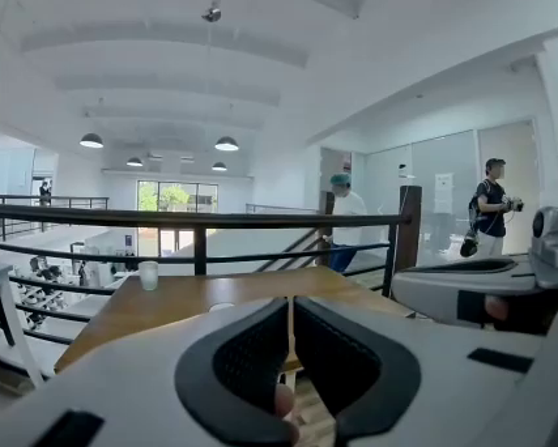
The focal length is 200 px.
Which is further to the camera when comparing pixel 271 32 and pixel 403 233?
pixel 271 32

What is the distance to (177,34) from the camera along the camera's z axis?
215.7 cm

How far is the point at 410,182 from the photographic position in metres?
3.531

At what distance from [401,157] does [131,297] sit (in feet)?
15.417

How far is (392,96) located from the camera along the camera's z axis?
163.3 cm

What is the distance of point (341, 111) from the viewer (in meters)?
2.364

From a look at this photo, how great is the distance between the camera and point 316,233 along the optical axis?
3130 mm

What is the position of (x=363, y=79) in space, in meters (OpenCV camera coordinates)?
(1.025, -1.738, 1.908)

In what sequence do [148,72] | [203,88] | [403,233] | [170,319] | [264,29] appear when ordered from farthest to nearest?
1. [203,88]
2. [148,72]
3. [264,29]
4. [403,233]
5. [170,319]

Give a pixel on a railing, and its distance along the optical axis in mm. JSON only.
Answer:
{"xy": [126, 220], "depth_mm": 827}

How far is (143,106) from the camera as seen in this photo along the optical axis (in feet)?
12.283

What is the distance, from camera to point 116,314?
510mm

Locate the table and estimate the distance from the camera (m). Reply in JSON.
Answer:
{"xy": [167, 303], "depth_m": 0.630}

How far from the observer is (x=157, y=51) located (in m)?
2.390

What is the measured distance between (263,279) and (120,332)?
623 mm

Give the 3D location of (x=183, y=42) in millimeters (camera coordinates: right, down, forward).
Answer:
(-1635, -2961, 2339)

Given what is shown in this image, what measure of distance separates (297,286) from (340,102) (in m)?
2.577

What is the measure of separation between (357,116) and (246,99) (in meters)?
3.003

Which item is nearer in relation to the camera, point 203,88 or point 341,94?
point 341,94
